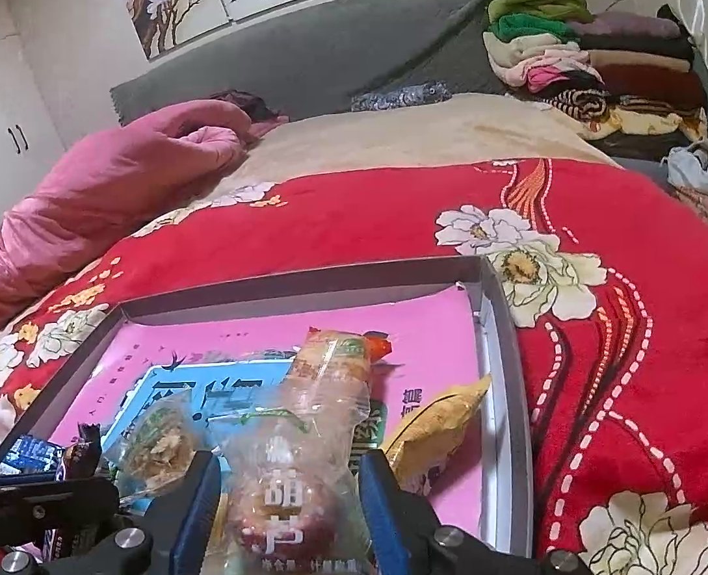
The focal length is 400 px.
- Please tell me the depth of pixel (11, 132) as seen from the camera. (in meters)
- ~1.822 meters
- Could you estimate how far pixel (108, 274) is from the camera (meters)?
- ~0.469 meters
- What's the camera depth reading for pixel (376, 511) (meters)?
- ~0.089 meters
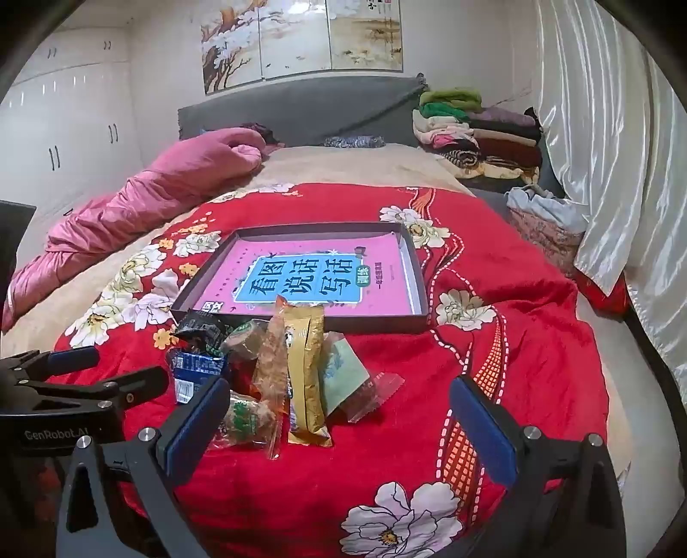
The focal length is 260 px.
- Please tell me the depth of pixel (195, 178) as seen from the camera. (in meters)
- ~0.724 meters
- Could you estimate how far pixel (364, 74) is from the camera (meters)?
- ~1.573 meters
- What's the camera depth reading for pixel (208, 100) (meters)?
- ~1.666 meters
